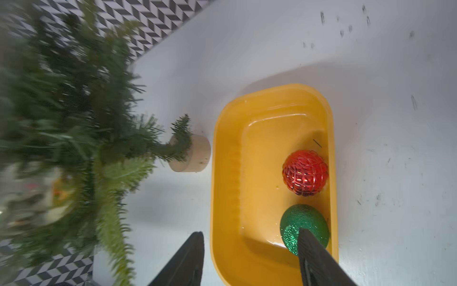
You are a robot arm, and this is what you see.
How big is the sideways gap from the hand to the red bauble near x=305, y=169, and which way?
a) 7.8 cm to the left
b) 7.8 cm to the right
b) 7.8 cm to the right
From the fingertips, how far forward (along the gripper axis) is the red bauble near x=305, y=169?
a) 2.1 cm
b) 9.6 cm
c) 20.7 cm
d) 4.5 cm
b) 9.6 cm
